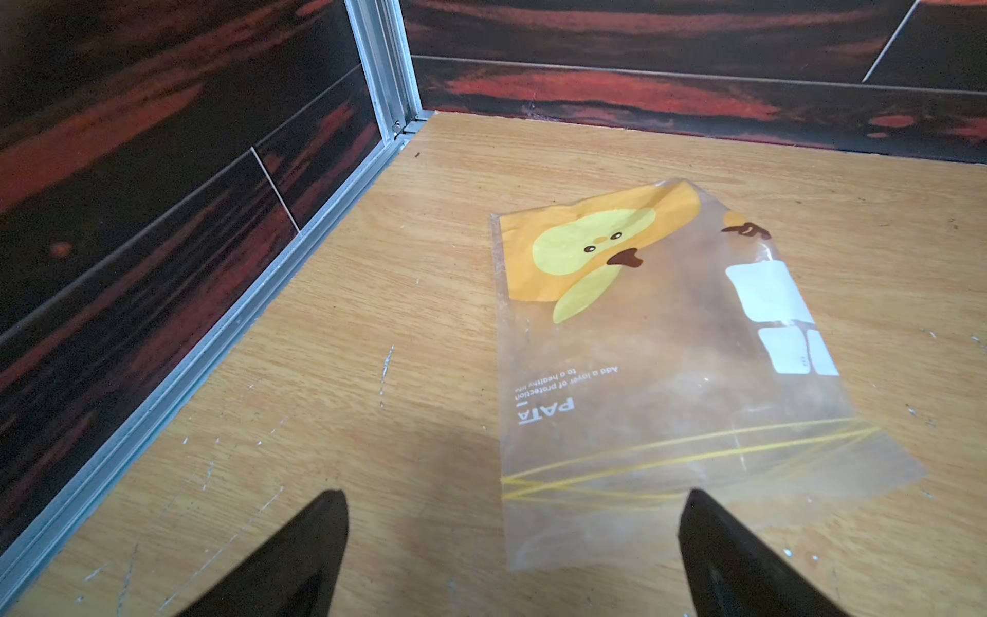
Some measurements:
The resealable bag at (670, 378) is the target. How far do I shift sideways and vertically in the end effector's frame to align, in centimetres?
8.8 centimetres to the right, 2.4 centimetres down
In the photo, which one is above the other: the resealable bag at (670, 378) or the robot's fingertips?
the resealable bag at (670, 378)
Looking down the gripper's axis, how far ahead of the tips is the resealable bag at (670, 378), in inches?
3.4 inches
